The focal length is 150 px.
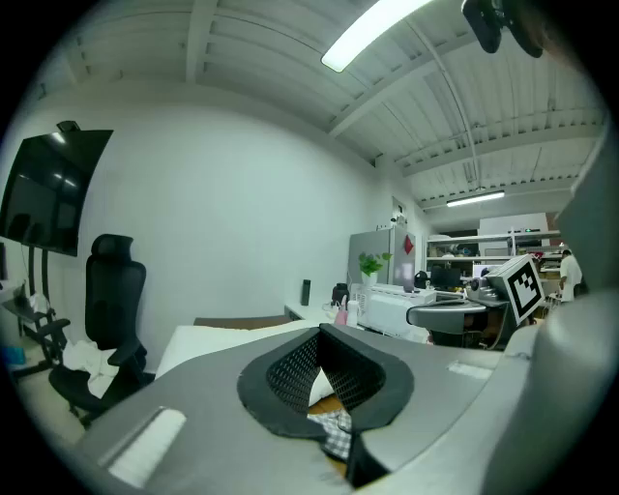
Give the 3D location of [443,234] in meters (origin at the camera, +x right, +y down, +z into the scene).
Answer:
(4.209, -0.471, 3.698)

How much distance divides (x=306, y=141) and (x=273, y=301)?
1619 millimetres

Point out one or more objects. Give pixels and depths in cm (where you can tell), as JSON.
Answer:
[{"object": "pillow", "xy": [223, 339], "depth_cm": 38.1}, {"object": "cloth", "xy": [336, 432]}]

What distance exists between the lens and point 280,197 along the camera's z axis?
3.907 feet

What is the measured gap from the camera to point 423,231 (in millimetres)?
3078

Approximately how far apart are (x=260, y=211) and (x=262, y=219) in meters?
0.07

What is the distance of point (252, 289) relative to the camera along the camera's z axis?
41.27 inches

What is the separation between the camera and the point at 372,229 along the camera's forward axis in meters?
1.86

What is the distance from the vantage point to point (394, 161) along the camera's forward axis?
193.0cm

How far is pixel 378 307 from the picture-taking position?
0.70 m

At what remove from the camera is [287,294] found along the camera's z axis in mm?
1200

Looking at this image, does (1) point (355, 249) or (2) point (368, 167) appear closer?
(1) point (355, 249)

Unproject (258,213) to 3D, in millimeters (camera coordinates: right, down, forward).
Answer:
(-419, -285, 1092)

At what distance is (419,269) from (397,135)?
2.73 m

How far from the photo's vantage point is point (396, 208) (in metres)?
1.82

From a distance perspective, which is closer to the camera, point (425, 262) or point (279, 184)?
point (279, 184)

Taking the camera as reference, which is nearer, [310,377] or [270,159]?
[310,377]

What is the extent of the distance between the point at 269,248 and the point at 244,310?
0.52 m
